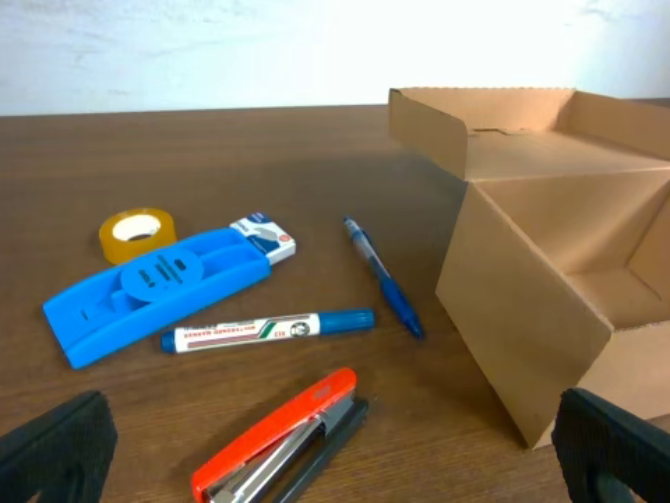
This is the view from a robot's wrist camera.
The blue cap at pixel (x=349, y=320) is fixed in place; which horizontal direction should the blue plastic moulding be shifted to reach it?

right

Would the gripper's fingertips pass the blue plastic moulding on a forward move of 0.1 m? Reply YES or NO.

NO

